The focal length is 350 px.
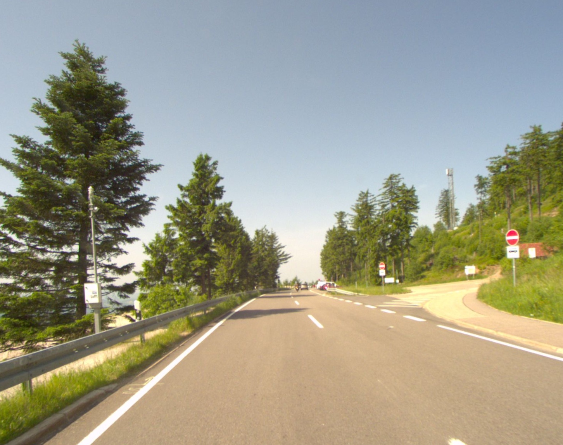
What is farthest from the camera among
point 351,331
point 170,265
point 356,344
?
point 170,265

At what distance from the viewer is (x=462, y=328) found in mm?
10616

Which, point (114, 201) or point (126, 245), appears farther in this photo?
point (126, 245)

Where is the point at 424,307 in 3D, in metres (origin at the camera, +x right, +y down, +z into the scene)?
(7.37, 4.42, 18.19)

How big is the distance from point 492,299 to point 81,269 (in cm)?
1745

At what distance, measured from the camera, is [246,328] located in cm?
1224

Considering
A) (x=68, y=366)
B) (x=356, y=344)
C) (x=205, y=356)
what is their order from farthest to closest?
(x=356, y=344)
(x=205, y=356)
(x=68, y=366)

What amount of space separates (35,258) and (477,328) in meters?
15.3

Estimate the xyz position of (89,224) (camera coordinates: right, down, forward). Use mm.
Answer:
(-6676, 103, 12101)

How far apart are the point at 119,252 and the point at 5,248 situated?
4218mm

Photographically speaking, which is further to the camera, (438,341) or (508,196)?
(508,196)

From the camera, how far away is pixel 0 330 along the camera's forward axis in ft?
37.3

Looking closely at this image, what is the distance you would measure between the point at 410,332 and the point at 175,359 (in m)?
7.00

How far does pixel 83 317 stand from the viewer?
13.5m

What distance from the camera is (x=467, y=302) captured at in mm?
17923

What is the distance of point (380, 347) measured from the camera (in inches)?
325

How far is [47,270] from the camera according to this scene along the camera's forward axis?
14483 mm

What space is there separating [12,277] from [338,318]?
489 inches

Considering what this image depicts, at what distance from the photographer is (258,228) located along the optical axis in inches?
2972

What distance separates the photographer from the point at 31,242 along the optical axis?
12987 mm

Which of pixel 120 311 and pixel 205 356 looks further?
pixel 120 311

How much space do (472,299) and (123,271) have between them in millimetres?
18601

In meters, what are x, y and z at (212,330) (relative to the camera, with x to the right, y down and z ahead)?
(-2.44, 3.77, 11.79)
